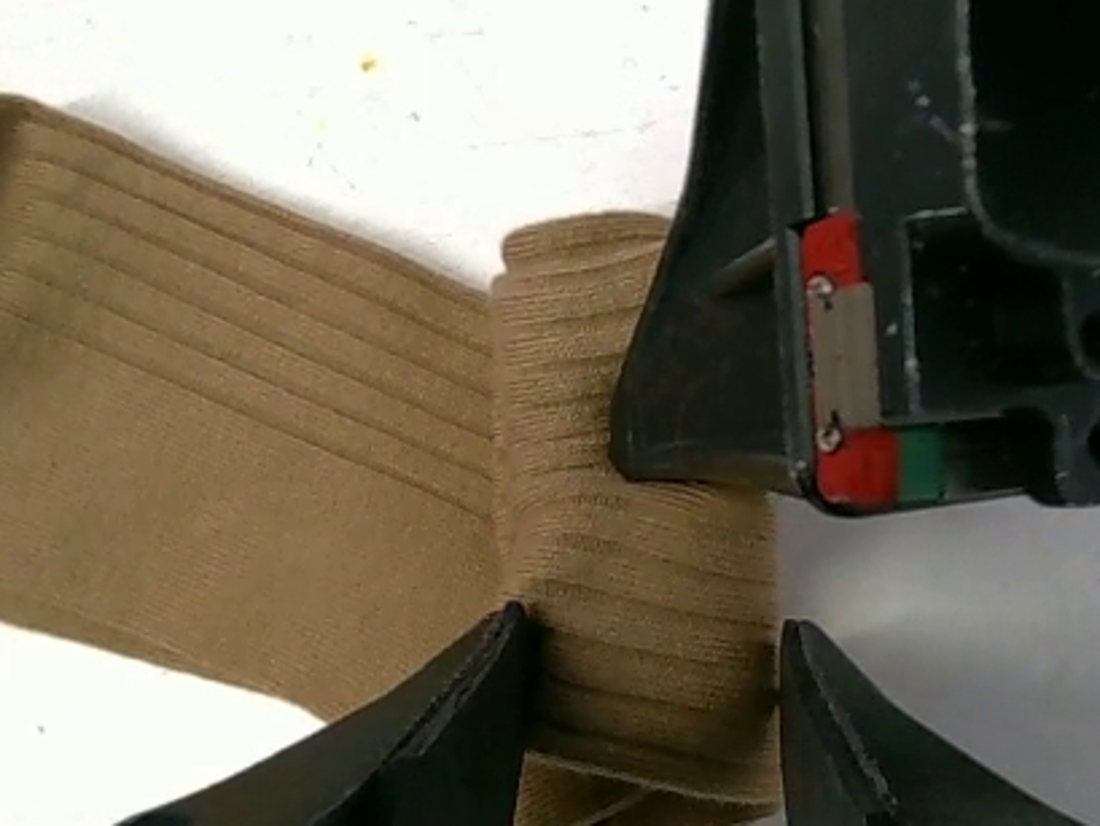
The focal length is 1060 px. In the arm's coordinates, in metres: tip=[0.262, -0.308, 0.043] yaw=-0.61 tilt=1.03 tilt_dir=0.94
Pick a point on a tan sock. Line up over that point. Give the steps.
Tan sock: pixel (165, 421)
Going straight down, the gripper lands at: (653, 640)
Offset right in the picture: about -0.087 m
Offset up in the picture: about 0.038 m
Picture right, in the arm's axes = (cos(yaw), sin(yaw)) = (cos(-0.61), sin(-0.61)) = (0.820, -0.573)
Picture up, in the arm's axes = (-sin(yaw), cos(yaw)) = (0.573, 0.820)
Move = offset right * picture right + offset up * picture up = -0.087 * (0.820, -0.573) + 0.038 * (0.573, 0.820) = (-0.050, 0.081) m
Target = tip + move = (0.262, -0.308) + (-0.050, 0.081) = (0.212, -0.227) m
Distance to move = sqrt((-0.050)^2 + 0.081^2) = 0.095 m
Lined up to begin with (within 0.02 m)? 0.095 >= 0.02, so no
